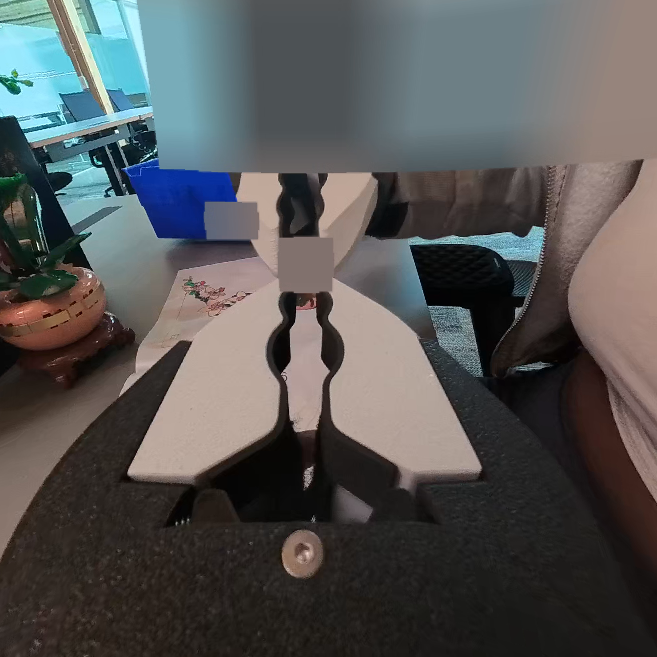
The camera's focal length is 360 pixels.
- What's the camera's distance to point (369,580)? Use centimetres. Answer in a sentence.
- The distance between the lens and point (369,580) is 5.0 centimetres.
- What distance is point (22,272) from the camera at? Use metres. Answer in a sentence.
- The estimated depth of point (22,272) from the camera is 0.254 metres.
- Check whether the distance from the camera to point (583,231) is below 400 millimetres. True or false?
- true
